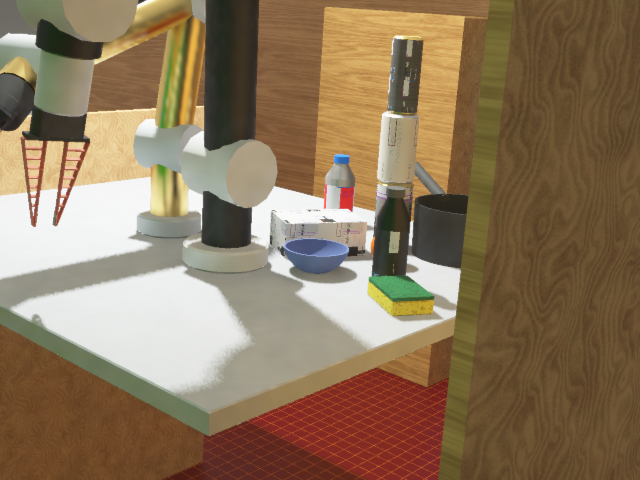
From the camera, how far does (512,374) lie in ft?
2.466

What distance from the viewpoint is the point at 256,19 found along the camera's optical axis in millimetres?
1363

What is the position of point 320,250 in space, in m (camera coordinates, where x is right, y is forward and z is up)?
(0.001, 1.505, -0.018)

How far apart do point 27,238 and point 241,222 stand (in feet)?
1.301

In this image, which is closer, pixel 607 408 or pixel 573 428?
pixel 573 428

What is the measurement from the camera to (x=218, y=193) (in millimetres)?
1398

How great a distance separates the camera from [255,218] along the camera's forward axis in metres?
1.781

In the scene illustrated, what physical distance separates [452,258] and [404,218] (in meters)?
0.197

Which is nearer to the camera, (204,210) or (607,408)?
(607,408)

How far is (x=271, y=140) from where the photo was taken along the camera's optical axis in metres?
5.549

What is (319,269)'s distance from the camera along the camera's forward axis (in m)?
1.426

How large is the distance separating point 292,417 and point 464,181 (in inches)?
37.15

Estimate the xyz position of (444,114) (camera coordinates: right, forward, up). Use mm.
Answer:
(394, 2818, 397)

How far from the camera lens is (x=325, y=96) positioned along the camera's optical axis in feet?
10.294

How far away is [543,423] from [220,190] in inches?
28.01

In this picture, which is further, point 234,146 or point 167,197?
point 167,197

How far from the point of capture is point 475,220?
2.209 ft
